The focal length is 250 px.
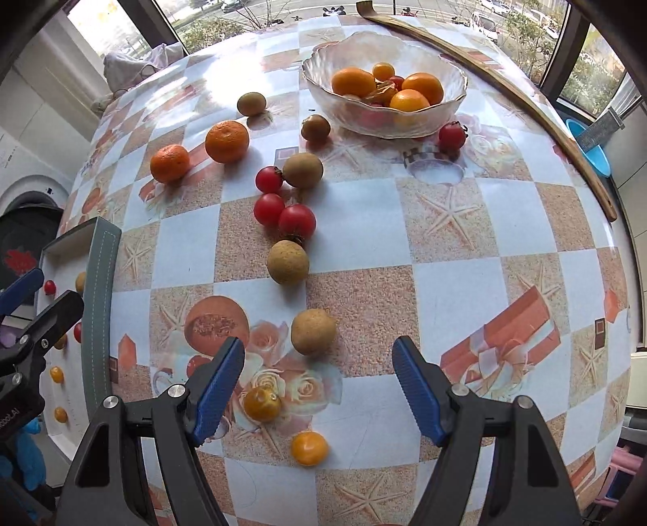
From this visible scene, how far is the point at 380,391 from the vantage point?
13.0 centimetres

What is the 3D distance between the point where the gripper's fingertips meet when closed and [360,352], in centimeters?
2.6

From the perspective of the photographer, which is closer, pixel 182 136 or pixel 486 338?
pixel 486 338

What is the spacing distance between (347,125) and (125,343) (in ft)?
0.836

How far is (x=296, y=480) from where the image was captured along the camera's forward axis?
123mm

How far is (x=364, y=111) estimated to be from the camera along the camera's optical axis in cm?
12.8

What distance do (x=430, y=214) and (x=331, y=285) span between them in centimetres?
8.1

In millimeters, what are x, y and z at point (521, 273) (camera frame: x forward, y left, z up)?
(128, -141, 2)

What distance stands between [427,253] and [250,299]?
11.6 cm

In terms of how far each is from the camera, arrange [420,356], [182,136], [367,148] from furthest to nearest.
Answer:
[182,136] > [367,148] > [420,356]

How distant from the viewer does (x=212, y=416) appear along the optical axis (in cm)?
7.0

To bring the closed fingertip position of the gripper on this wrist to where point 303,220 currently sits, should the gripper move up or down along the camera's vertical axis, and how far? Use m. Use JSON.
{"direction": "up", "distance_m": 0.069}

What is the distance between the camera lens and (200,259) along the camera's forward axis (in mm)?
170

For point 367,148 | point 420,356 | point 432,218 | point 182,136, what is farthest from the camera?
point 182,136

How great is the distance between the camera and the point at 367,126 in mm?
144

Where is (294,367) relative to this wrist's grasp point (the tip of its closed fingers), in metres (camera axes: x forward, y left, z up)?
(0.012, 0.015, -0.018)

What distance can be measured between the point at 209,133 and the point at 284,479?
26.1 centimetres

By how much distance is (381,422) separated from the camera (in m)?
0.125

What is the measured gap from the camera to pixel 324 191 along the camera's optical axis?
0.165 m

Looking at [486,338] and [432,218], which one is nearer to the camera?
[486,338]

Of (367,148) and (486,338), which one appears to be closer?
(486,338)

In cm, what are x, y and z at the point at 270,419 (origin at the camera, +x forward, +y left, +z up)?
(12.5, 2.7, -8.3)

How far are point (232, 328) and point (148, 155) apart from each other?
238 mm

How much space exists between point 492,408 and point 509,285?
0.339 feet

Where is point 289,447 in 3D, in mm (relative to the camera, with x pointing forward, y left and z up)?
(129, 18, -108)

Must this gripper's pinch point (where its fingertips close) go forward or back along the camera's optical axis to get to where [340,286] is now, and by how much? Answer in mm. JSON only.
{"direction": "forward", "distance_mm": 19}

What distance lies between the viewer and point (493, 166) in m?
0.149
